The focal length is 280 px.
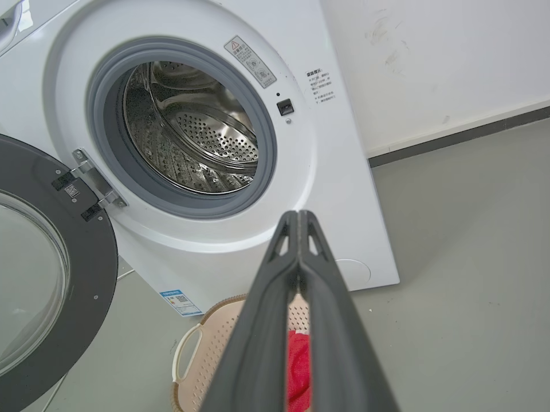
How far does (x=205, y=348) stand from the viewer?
2.008ft

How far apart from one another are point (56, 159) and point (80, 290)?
0.817 ft

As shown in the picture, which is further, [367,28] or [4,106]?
[367,28]

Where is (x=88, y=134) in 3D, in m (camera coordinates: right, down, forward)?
(-0.351, -0.135, 0.547)

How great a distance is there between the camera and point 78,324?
0.537 metres

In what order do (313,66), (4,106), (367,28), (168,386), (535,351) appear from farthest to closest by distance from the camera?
(367,28)
(168,386)
(4,106)
(535,351)
(313,66)

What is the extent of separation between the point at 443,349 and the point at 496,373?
3.52 inches

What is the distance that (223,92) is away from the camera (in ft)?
2.738

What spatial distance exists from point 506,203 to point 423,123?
1.337ft

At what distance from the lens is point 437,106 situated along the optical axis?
0.943 meters

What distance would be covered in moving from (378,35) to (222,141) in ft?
1.964

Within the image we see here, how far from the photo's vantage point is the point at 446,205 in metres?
0.807

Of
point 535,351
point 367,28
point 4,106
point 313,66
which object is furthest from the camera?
point 367,28

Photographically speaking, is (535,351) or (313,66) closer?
(313,66)

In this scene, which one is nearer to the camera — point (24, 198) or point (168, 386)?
point (24, 198)

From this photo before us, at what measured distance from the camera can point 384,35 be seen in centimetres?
86.0

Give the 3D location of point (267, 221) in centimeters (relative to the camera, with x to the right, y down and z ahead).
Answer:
(-1.5, 3.1, 59.7)

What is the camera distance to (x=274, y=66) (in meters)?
0.419

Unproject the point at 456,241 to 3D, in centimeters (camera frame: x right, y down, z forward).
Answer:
(46.6, 9.2, 69.5)

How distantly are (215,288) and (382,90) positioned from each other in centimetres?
83.5

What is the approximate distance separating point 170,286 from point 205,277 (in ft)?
0.383

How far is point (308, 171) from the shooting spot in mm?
512

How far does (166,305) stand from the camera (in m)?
0.979
